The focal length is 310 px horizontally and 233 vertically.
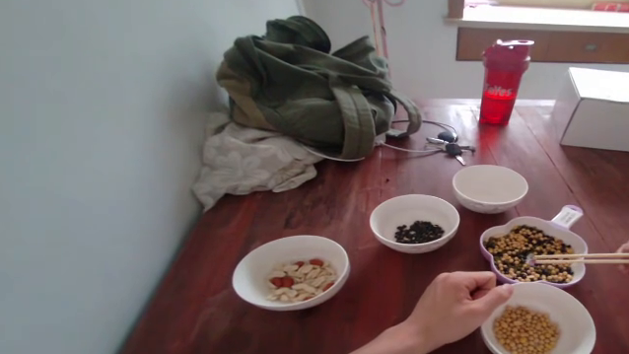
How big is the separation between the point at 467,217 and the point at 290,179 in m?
0.31

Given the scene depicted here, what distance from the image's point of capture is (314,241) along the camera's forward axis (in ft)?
1.39

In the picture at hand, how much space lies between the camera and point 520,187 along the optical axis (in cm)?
41.0

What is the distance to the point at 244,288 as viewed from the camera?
37.7 cm

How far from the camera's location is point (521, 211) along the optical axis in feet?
1.42

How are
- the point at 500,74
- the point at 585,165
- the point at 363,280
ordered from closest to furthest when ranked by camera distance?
the point at 363,280 < the point at 585,165 < the point at 500,74

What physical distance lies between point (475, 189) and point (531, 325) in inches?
10.37

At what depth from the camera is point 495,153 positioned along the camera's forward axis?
592 mm

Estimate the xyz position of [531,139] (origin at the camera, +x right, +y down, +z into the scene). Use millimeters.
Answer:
(450, -131, 612)

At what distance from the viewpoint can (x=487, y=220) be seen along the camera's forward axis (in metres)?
0.43

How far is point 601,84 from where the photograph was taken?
53.6 centimetres

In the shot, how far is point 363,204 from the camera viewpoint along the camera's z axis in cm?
52.9

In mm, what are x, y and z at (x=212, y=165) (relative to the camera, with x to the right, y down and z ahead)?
(-147, -15, 627)

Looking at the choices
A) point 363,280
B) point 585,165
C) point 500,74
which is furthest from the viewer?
point 500,74

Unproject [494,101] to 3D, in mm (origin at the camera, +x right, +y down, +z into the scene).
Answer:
(370, -231, 653)

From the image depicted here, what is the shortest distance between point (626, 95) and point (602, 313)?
549 millimetres

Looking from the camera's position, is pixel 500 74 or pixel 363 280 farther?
pixel 500 74

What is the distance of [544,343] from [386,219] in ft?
0.95

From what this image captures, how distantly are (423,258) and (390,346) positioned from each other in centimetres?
17.9

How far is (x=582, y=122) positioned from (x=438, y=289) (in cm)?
53.6

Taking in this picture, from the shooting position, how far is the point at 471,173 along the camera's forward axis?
456 mm

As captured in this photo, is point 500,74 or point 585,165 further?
point 500,74
